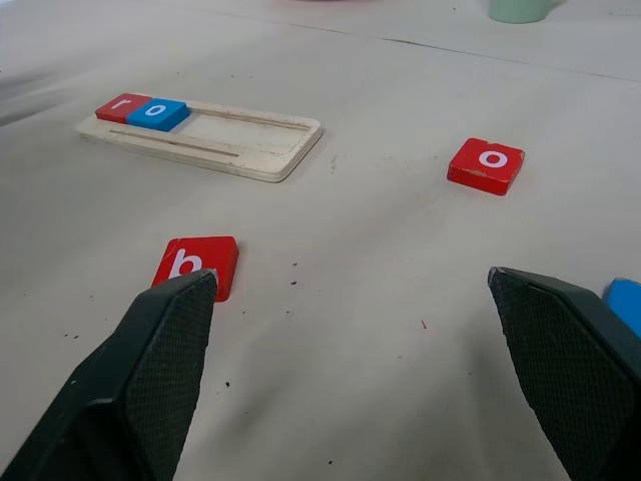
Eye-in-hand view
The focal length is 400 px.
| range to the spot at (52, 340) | 157 mm |
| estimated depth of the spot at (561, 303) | 74 mm |
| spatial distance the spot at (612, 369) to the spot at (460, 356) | 73 mm |
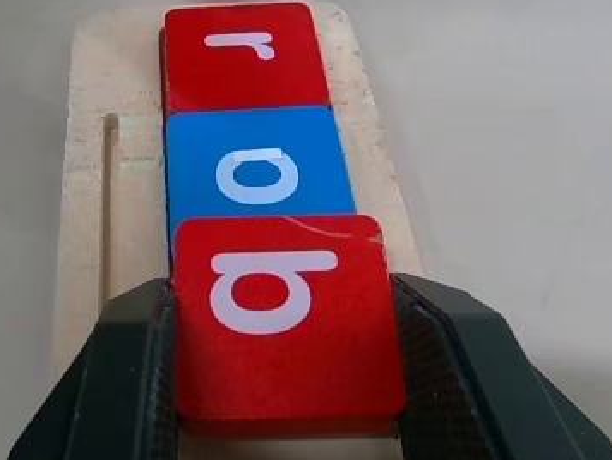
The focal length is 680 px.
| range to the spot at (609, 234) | 131 mm |
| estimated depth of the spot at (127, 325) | 78 mm |
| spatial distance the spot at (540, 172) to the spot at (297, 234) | 62 mm |
